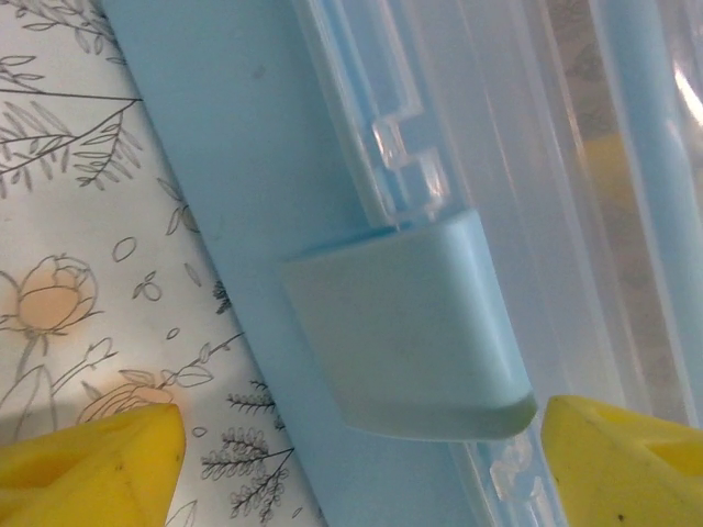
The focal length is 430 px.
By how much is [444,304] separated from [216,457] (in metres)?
0.084

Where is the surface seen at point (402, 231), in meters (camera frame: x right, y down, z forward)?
(0.010, -0.007, 0.094)

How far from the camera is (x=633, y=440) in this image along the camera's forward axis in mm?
69

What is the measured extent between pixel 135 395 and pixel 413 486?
3.30 inches

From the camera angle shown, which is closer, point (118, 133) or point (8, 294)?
point (8, 294)

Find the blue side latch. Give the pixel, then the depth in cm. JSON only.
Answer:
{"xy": [408, 329], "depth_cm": 10.0}

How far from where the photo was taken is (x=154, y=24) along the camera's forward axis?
11.7 centimetres

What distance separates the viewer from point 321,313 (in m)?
0.114

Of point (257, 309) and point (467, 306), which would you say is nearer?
point (467, 306)

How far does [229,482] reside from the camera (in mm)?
127

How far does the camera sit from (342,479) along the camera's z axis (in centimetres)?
14.3

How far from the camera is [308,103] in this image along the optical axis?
10.4cm

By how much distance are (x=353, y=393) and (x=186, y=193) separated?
0.077 meters

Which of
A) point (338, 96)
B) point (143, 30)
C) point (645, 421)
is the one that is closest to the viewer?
point (645, 421)

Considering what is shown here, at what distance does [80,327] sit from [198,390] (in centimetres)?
3.7

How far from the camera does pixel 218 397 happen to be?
0.130 metres

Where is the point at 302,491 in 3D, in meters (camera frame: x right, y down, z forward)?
(-0.019, 0.080, 0.150)

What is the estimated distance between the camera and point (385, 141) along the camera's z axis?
10.2 centimetres
